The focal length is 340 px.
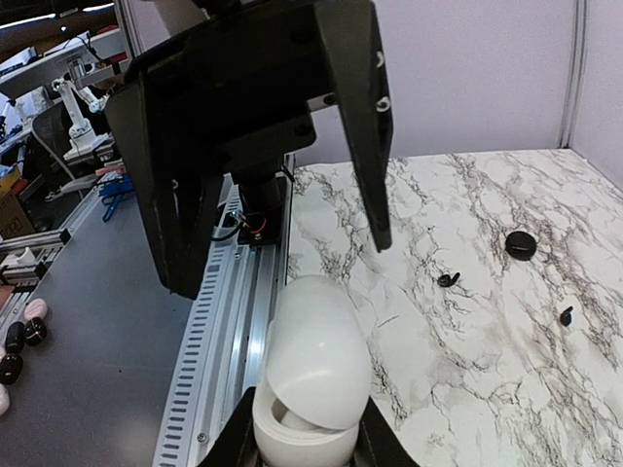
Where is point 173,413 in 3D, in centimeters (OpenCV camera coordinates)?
(-13.9, 19.5, 30.6)

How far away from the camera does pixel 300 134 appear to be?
5.86 inches

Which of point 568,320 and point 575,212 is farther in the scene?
point 575,212

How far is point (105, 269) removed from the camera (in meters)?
0.518

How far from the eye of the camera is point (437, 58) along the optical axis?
2.025 feet

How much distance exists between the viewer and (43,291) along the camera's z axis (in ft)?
1.608

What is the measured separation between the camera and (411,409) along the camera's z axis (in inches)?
11.03

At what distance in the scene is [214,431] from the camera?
28.6cm

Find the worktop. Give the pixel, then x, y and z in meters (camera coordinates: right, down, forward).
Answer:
(438, 389), at (0.135, 0.158, 0.291)

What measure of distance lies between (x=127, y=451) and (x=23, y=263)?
0.523 metres

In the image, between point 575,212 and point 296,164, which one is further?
point 296,164

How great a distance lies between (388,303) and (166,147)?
0.339 meters

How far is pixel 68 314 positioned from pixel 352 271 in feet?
1.474

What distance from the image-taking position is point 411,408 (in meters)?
0.281

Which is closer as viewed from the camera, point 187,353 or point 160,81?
point 160,81

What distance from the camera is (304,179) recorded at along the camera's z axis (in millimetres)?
659

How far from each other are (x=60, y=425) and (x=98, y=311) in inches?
7.45

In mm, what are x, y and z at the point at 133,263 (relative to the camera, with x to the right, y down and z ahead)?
(-289, 54, 522)
